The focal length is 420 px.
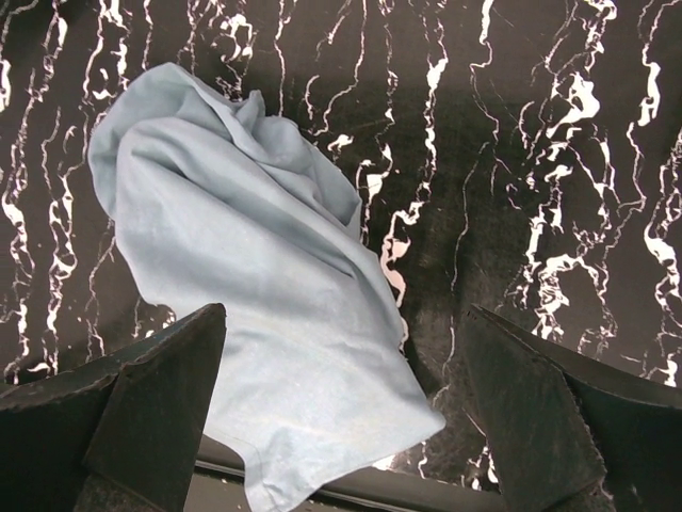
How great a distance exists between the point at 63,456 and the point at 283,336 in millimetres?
242

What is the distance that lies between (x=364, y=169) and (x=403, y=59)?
0.336 ft

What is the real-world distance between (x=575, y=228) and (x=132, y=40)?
1.462 ft

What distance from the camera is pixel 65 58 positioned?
40.9 centimetres

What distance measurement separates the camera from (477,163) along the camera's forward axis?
36.1 centimetres

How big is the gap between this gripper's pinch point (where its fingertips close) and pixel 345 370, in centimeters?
16.4

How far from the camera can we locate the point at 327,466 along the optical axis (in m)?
0.375

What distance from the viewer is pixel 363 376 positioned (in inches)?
11.81

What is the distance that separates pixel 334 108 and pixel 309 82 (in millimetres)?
33

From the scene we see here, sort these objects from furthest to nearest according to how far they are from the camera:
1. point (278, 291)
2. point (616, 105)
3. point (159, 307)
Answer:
point (159, 307), point (616, 105), point (278, 291)

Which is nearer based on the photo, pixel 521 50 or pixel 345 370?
pixel 345 370

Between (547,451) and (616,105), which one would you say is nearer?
(547,451)

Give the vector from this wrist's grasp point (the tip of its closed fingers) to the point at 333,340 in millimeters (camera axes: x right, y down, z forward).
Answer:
(-7, 37, 144)

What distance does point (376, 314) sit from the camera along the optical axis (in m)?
0.313

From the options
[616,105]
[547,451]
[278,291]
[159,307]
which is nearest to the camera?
[547,451]

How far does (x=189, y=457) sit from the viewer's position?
0.116m

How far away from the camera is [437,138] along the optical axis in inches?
14.36

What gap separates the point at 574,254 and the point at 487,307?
0.086 m

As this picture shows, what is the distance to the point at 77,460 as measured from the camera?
68 millimetres

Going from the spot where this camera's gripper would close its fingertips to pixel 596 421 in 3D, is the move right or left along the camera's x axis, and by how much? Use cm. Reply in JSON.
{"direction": "right", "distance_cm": 4.4}

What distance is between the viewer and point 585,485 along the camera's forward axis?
73 millimetres

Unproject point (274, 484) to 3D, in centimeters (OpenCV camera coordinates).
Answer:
(-6.5, 20.5, 37.9)

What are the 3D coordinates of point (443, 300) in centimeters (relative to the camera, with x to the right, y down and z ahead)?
(8.6, 3.5, 36.7)

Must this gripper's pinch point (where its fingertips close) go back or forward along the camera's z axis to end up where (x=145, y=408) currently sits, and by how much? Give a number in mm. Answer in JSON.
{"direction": "back", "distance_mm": 58}

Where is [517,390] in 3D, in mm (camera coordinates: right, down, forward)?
(42, 32, 102)

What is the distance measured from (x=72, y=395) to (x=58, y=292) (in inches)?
16.51

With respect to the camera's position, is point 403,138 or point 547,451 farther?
point 403,138
